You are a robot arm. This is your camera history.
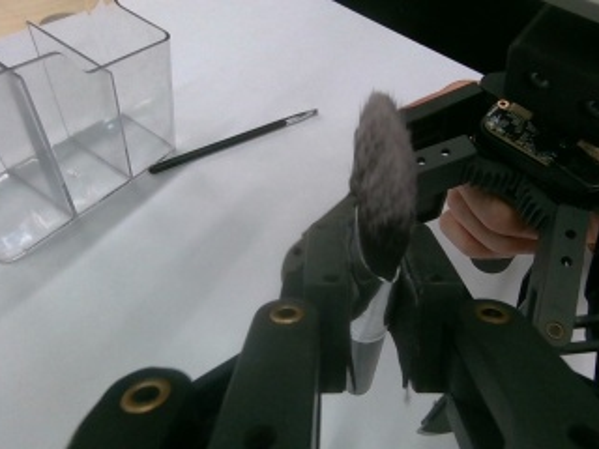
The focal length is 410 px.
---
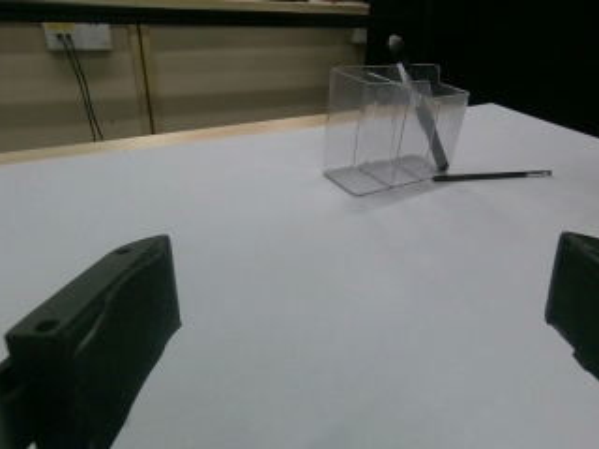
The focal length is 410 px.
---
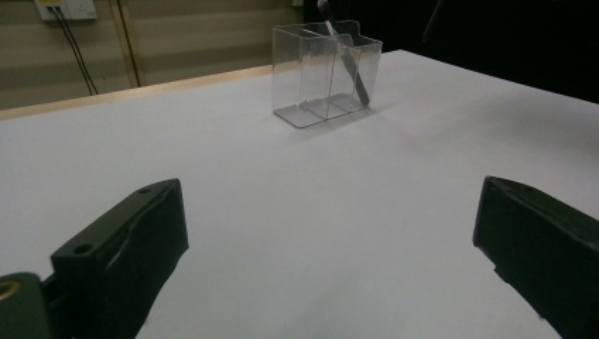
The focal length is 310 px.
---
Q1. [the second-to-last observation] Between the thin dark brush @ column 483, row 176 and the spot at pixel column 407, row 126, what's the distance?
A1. The spot at pixel column 407, row 126 lies at a distance from the thin dark brush @ column 483, row 176 of about 4.8 inches.

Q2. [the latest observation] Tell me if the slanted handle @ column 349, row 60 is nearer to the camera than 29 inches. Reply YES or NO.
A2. YES

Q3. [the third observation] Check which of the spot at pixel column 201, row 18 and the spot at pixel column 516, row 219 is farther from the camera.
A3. Ranking the spot at pixel column 201, row 18 and the spot at pixel column 516, row 219 by depth, the farther comes out as the spot at pixel column 201, row 18.

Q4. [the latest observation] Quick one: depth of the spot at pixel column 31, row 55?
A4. From where the picture was taken, the spot at pixel column 31, row 55 is about 42.7 inches away.

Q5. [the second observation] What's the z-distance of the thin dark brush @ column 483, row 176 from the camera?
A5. The depth at the thin dark brush @ column 483, row 176 is 16.2 inches.

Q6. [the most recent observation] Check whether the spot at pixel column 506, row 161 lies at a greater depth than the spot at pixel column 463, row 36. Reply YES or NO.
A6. NO

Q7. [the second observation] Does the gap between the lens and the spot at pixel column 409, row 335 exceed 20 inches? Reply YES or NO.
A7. NO

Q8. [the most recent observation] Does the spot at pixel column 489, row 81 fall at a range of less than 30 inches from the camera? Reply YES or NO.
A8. YES

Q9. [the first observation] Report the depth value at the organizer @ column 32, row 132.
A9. The organizer @ column 32, row 132 appears at a camera distance of 7.4 inches.

